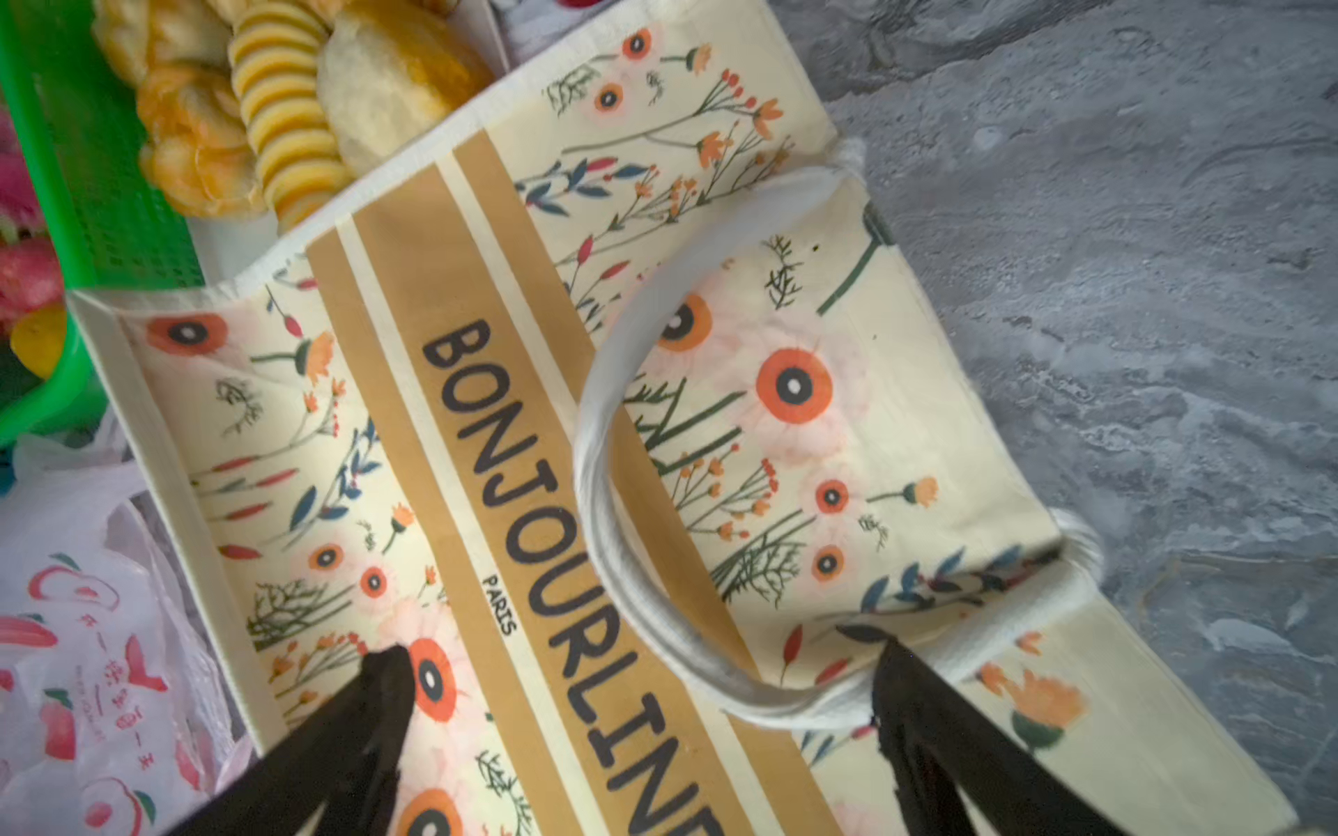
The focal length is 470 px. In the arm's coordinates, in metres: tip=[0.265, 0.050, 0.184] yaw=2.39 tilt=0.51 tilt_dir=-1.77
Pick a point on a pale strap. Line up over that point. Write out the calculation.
Pale strap: pixel (1038, 602)
Where the gripper would land: (706, 536)
Offset right in the image ≈ 0.116 m
Offset up in the image ≈ -0.017 m
Image right, in the arm's axes = (cos(yaw), sin(yaw)) = (cos(2.39), sin(2.39)) = (-0.731, 0.683)
Image up, in the arm's axes = (-sin(yaw), cos(yaw)) = (-0.683, -0.731)
Move = offset right × image right + offset up × image up = 0.116 × (-0.731, 0.683) + (-0.017) × (-0.683, -0.731) = (-0.073, 0.092) m
Target = tip + move = (0.265, 0.050) + (-0.073, 0.092) = (0.192, 0.142) m
Distance to move = √((-0.073)² + 0.092²) = 0.117 m
Lined up before moving (within 0.02 m)? 0.117 ≥ 0.02, so no
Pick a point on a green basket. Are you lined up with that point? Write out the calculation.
Green basket: pixel (118, 233)
Where the gripper would land: (706, 536)
Offset right in the image ≈ -0.364 m
Offset up in the image ≈ 0.143 m
Image right, in the arm's axes = (cos(yaw), sin(yaw)) = (cos(2.39), sin(2.39)) = (-0.731, 0.683)
Image up, in the arm's axes = (-sin(yaw), cos(yaw)) = (-0.683, -0.731)
Move = offset right × image right + offset up × image up = -0.364 × (-0.731, 0.683) + 0.143 × (-0.683, -0.731) = (0.168, -0.353) m
Target = tip + move = (0.265, 0.050) + (0.168, -0.353) = (0.433, -0.303) m
Distance to move = √(0.168² + (-0.353)²) = 0.391 m
Lined up (within 0.02 m)? 0.391 ≥ 0.02, so no
